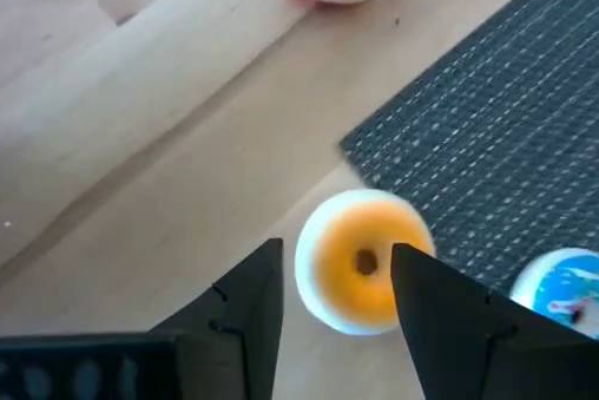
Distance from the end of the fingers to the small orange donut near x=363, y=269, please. 27 mm
